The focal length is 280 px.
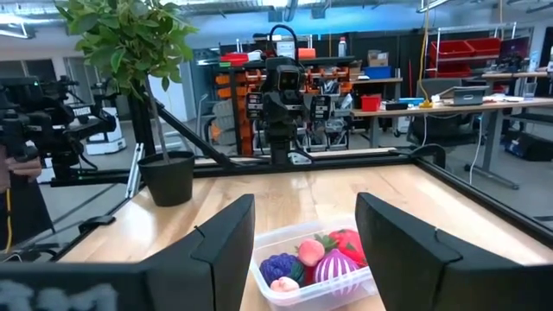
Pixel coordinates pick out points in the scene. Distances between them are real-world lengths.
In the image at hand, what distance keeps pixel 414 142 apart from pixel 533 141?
51.30 inches

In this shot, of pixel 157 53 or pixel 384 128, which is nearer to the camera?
pixel 157 53

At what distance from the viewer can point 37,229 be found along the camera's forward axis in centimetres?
218.5

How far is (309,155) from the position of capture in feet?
2.82

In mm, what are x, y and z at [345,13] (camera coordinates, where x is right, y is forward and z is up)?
(1154, 4722, 2445)

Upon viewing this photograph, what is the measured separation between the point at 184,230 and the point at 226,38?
490.6 centimetres

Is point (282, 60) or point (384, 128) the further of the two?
point (384, 128)

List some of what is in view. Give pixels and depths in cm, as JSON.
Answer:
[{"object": "magenta fruit", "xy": [333, 267], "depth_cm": 30.1}, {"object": "red strawberry", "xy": [347, 244], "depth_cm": 34.4}]

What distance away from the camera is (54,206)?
2.64 meters

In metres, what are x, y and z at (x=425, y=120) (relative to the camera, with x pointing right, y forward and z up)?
(1.374, 2.576, 0.340)

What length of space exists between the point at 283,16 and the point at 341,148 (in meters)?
3.45

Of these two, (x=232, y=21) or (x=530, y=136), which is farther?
(x=232, y=21)

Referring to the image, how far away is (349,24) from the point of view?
4703 mm

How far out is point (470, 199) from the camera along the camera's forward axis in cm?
52.6

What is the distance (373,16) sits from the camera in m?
4.68

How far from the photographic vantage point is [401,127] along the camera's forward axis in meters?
4.39

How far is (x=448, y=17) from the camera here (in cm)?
450.5

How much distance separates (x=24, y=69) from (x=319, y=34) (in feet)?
15.61
